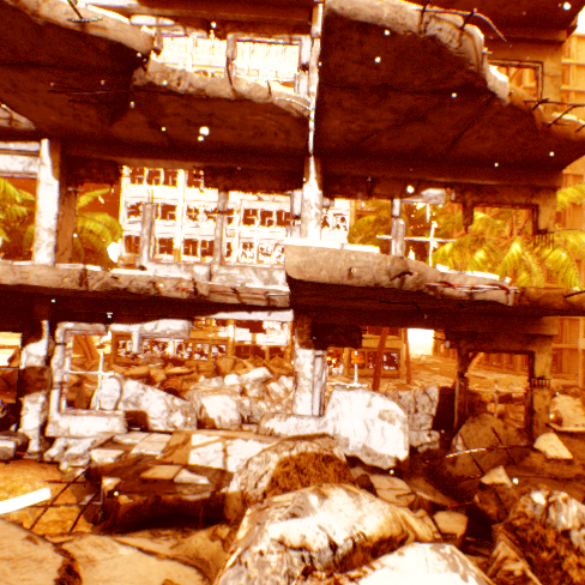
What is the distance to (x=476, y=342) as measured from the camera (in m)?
7.48

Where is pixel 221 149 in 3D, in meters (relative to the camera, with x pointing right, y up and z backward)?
(-1.33, 2.68, -7.55)

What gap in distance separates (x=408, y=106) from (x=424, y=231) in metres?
16.3

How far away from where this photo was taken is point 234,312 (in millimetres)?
7464

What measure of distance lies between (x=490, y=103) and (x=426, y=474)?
6.19 metres

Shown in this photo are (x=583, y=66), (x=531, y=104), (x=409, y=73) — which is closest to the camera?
(x=409, y=73)

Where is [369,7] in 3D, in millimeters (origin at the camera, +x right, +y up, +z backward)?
(851, 3060, -4318)

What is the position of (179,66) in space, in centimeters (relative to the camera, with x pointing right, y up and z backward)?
(-988, 1981, -3592)

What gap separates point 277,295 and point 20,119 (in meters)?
5.73

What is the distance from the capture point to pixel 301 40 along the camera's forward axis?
8.16m

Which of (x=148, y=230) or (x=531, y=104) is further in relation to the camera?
(x=148, y=230)

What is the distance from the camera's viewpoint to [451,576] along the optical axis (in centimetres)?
189

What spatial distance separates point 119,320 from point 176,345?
88.4 ft

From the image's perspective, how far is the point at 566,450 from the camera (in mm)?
5218

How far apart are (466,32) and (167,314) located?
6338 millimetres

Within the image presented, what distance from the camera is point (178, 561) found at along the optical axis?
11.0 feet

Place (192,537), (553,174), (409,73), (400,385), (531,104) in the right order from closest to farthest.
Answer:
(192,537) < (409,73) < (531,104) < (553,174) < (400,385)

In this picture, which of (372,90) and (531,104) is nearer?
(372,90)

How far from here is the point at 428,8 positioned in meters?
4.42

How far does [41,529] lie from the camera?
5116 millimetres

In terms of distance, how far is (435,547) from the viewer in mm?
2056

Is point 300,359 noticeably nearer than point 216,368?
Yes

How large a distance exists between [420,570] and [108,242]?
2520cm
